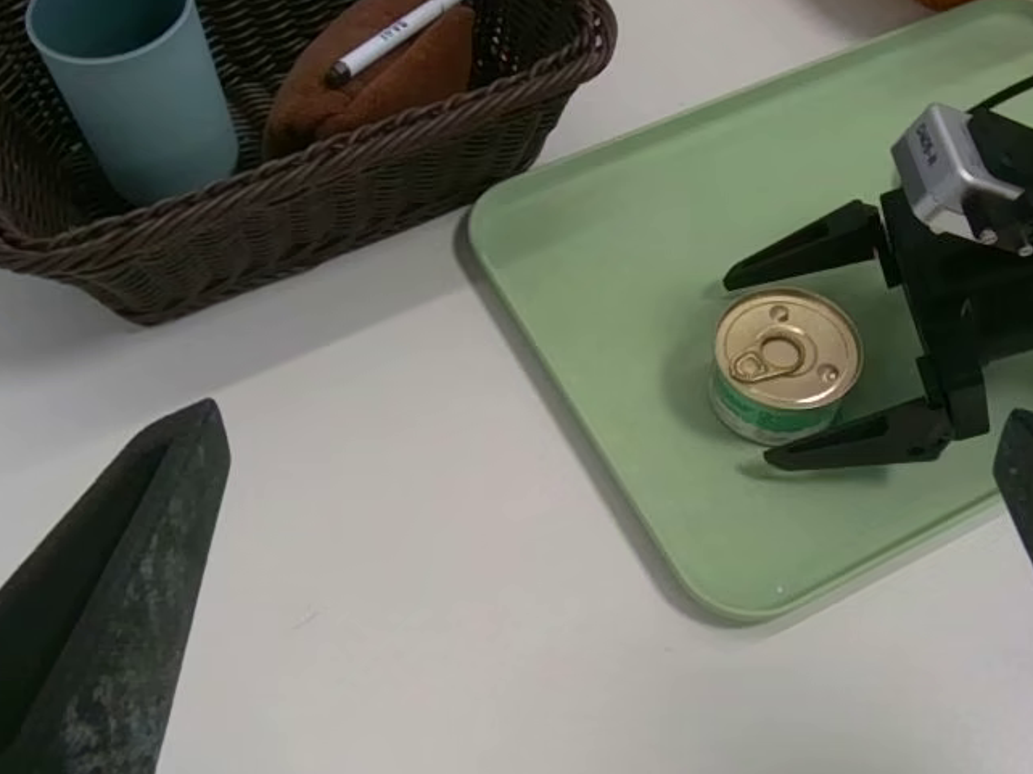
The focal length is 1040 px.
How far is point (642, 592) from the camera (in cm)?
44.4
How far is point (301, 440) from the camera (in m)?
0.484
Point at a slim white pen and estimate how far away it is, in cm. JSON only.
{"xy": [367, 53], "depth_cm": 47.2}
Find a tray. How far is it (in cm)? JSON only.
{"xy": [610, 234], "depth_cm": 53.6}
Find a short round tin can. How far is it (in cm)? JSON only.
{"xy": [789, 354], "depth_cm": 46.0}
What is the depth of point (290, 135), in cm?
47.3
